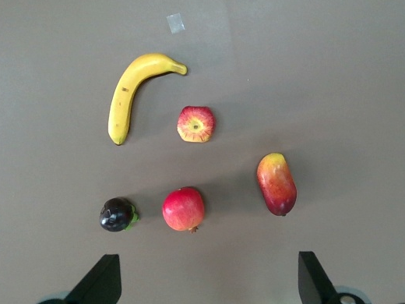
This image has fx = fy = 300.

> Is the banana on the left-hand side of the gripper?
Yep.
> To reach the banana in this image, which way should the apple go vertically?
Up.
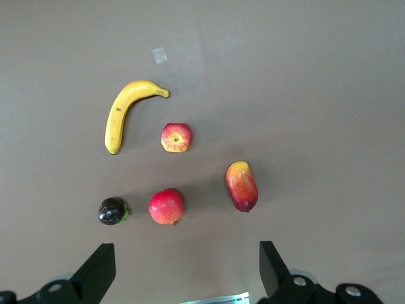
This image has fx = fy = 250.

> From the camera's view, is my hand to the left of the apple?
Nope.
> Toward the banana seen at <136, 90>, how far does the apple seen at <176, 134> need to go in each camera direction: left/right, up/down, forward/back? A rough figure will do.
Left by 8 cm; up by 9 cm; forward by 0 cm.
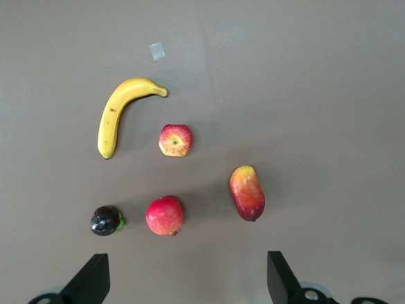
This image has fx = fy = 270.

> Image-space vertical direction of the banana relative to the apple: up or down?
Up.
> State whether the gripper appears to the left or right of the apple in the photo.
Right.
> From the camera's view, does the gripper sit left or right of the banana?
Right.
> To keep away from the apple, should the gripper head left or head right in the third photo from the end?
Right.
